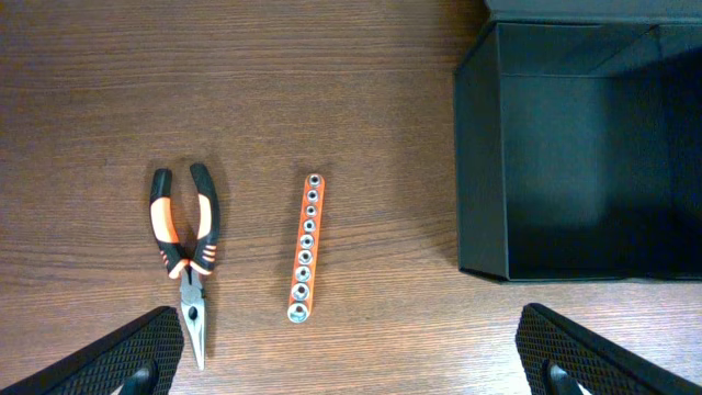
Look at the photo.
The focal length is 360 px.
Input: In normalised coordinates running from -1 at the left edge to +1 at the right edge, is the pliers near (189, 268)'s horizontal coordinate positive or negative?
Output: negative
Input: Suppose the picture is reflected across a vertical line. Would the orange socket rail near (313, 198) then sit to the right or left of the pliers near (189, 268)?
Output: left
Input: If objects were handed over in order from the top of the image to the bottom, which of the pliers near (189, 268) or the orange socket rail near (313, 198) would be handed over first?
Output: the orange socket rail
